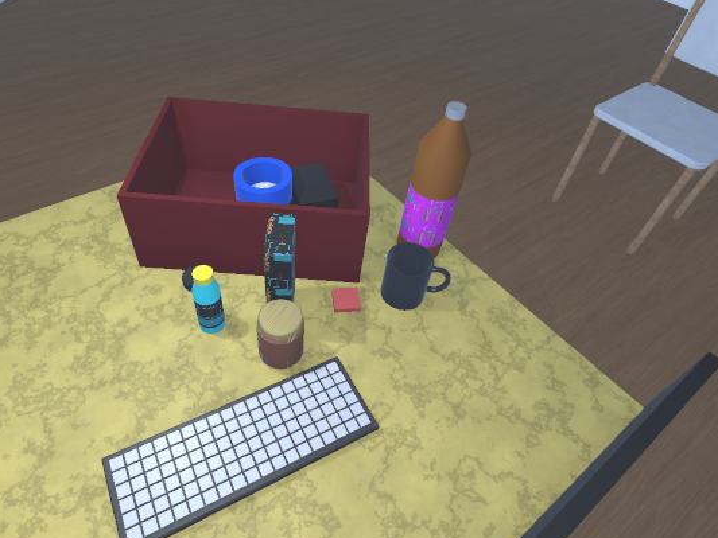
What's the spatial distance between the bottle at 437,180 and the tile at 346,300? Round it.
Answer: 10 in
Which is farther out, the point at 438,232 or the point at 210,427?
Answer: the point at 438,232
What's the camera's distance to the bottle at 437,180? Round it.
Answer: 32 in
What distance is the tile at 346,300 from the camera at? Round it.
Answer: 35 in
distance from camera to the point at 472,226? Round it.
Answer: 82 in
From this vantage point, how far off is the point at 256,141? Round it.
Answer: 40 in
Depth check: is the point at 363,276 in front of the point at 455,167 from the camera's point of view?
Answer: no
Is distance camera to the point at 349,533 smaller than 30 in?
Answer: yes
